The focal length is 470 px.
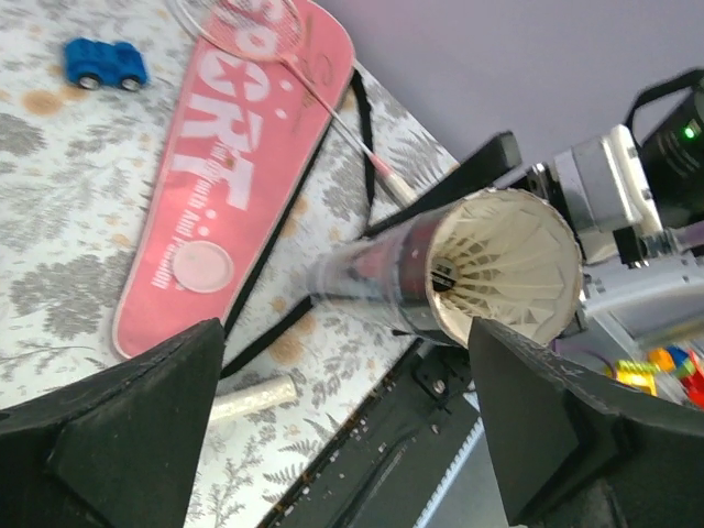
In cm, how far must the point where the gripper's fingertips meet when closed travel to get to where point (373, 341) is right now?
46.3

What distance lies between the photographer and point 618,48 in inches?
25.23

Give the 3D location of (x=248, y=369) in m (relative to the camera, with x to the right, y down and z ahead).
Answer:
(-0.115, 0.116, 0.520)

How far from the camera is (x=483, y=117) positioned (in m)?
0.806

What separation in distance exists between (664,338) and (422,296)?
79.8cm

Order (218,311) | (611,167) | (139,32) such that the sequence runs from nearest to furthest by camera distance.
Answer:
(611,167) → (218,311) → (139,32)

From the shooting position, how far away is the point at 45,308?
0.463m

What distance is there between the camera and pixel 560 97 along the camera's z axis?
71.7 cm

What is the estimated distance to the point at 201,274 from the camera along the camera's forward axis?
20.83 inches

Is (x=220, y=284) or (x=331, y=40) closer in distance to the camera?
(x=220, y=284)

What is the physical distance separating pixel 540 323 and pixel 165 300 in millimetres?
414

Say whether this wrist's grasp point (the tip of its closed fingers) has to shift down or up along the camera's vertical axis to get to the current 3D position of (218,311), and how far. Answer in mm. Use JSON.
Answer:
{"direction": "down", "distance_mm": 32}

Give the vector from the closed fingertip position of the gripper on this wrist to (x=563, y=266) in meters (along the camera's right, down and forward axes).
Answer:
(0.085, -0.019, 0.036)

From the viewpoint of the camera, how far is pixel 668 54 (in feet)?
2.006

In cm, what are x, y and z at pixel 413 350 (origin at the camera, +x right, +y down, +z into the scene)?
(8.0, 11.4, 62.3)

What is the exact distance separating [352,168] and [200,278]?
0.310 meters

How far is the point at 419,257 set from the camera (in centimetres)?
18.4

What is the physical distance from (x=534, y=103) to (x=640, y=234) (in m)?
0.616

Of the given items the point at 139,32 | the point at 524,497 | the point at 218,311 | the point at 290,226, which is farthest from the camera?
the point at 139,32

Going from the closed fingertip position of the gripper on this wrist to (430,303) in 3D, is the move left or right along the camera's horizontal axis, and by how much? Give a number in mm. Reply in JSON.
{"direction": "right", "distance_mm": 32}

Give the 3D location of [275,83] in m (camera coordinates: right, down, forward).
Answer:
(-0.117, -0.277, 0.725)

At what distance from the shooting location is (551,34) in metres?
0.680

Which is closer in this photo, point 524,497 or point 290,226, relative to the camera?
point 524,497

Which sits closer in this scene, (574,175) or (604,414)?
(604,414)

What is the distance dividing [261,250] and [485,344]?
1.557 feet

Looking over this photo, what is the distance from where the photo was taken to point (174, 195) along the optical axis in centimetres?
56.0

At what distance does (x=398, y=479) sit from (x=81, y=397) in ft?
1.677
